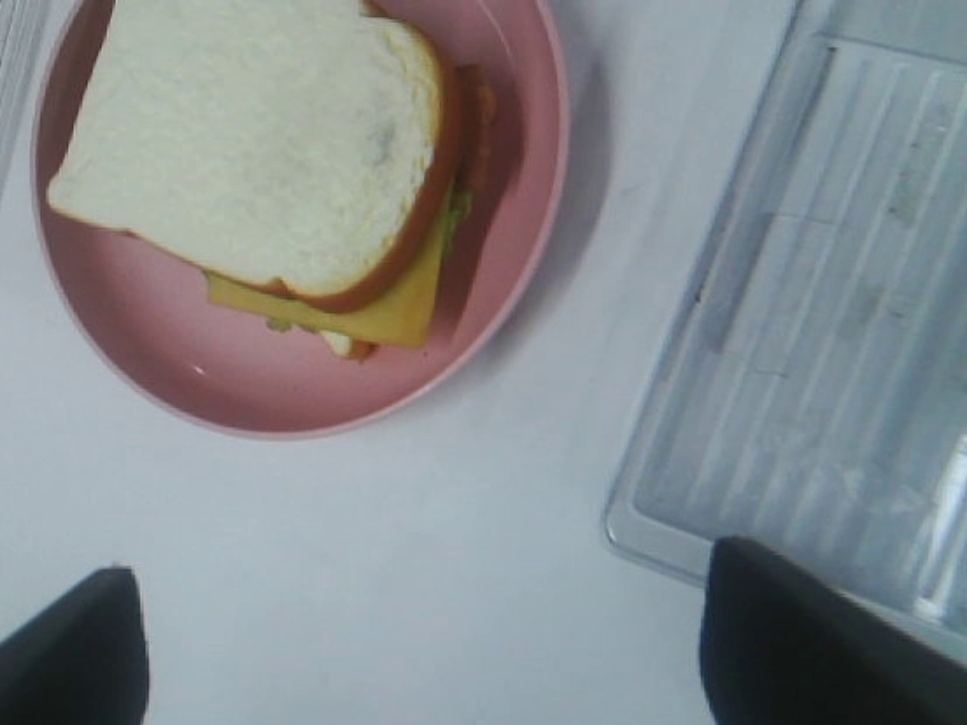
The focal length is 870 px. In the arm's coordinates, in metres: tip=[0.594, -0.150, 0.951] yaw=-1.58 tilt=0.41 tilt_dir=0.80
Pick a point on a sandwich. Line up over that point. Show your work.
Sandwich: pixel (291, 144)
Where the gripper would land: (563, 429)
Error right in the image ≈ -0.085 m
Error up in the image ≈ 0.096 m
Image right, in the arm's axes = (cos(yaw), sin(yaw)) = (cos(-1.58), sin(-1.58)) = (-0.009, -1.000)
Image up, in the arm's axes = (-sin(yaw), cos(yaw)) = (1.000, -0.009)
Move = error right × image right + error up × image up = -0.085 × (-0.009, -1.000) + 0.096 × (1.000, -0.009) = (0.097, 0.084) m
Goal = tip + move = (0.594, -0.150) + (0.097, 0.084) = (0.691, -0.066) m
Length of the move = √(0.097² + 0.084²) = 0.128 m
Already lined up (within 0.02 m)? 0.128 ≥ 0.02, so no
